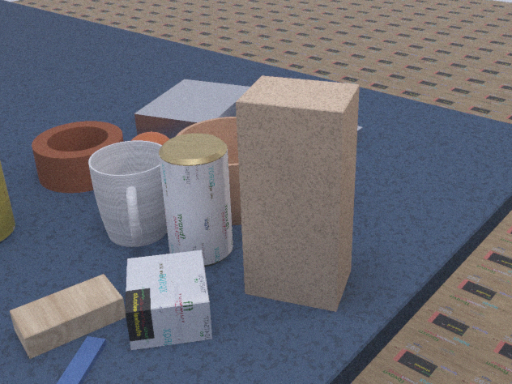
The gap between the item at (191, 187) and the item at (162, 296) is 0.026 m.
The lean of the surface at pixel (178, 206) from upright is 0 deg.
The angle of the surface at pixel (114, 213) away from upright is 5 deg.
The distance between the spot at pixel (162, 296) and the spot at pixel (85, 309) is 0.073 m.
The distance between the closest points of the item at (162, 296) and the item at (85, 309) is 0.005 m.
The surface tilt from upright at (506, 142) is 90 deg.
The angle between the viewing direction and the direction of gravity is 60 deg.
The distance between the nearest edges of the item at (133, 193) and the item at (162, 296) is 0.040 m.
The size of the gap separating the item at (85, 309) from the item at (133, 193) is 0.048 m.
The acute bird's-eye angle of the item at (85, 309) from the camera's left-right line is 35 deg.
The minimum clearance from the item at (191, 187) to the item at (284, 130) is 0.035 m.
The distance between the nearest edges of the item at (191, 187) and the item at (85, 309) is 0.075 m.
